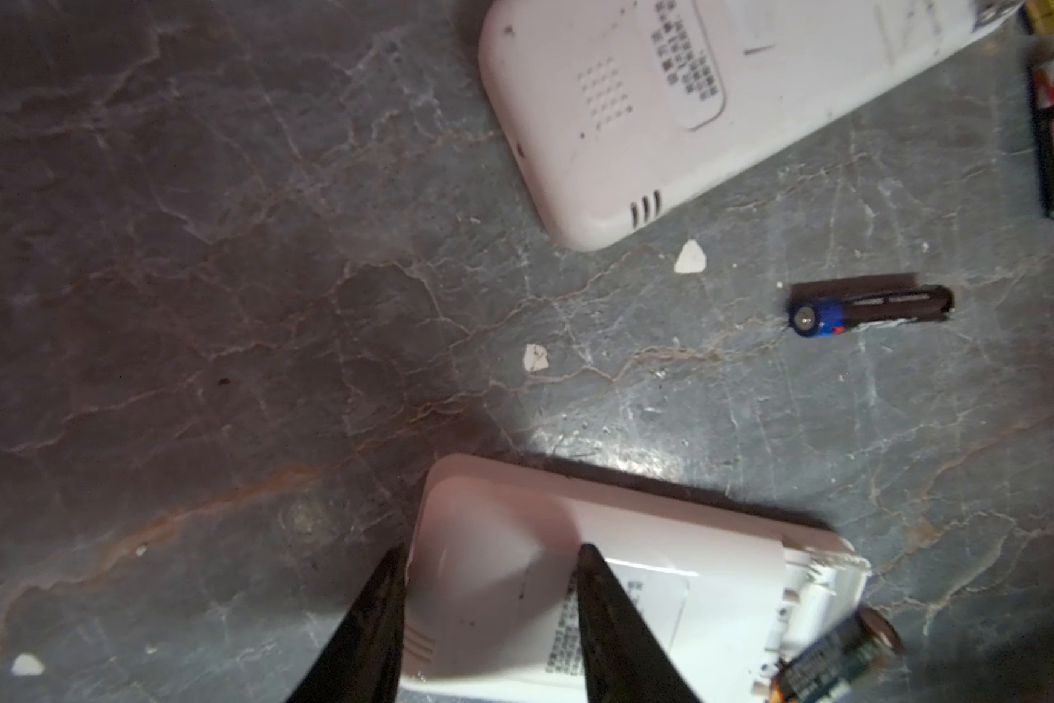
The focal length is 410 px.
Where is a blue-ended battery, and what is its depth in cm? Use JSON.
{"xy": [820, 315], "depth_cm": 10.7}
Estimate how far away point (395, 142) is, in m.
0.096
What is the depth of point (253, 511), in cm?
10.2
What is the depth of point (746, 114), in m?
0.089
